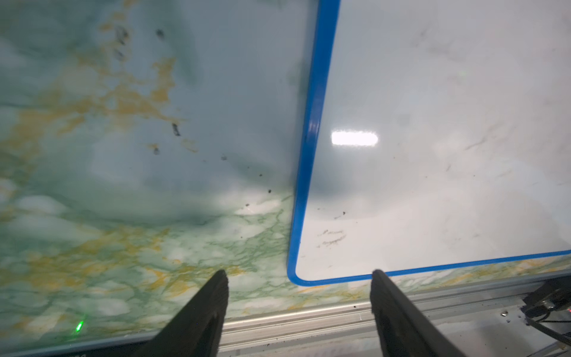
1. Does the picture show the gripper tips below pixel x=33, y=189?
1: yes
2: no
1
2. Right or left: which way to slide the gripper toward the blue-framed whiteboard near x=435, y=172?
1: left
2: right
2
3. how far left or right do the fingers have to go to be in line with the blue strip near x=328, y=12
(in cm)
Right by 1.0cm
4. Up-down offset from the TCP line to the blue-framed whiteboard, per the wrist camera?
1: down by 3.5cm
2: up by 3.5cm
2
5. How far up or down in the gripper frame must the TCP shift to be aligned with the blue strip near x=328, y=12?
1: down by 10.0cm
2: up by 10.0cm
2
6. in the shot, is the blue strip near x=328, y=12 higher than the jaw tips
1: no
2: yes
2
